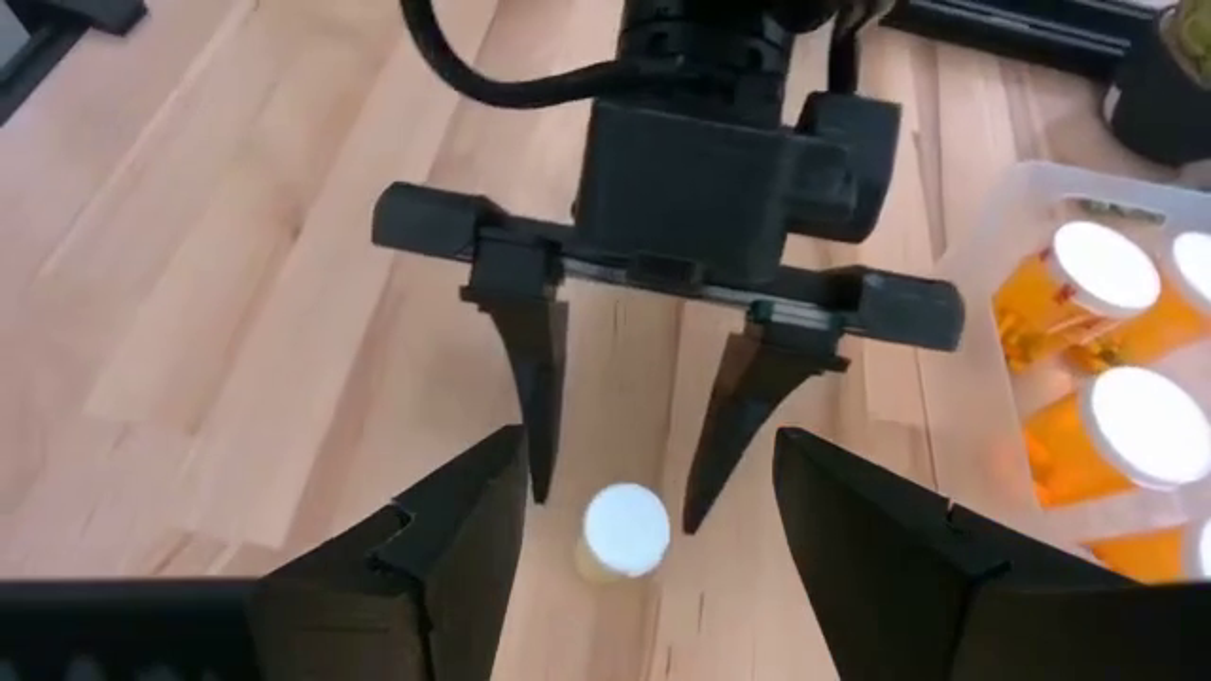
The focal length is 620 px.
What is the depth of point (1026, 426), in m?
0.262
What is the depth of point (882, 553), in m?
0.074
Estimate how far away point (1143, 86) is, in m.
0.381
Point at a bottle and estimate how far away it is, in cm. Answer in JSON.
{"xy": [625, 530], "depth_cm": 18.3}
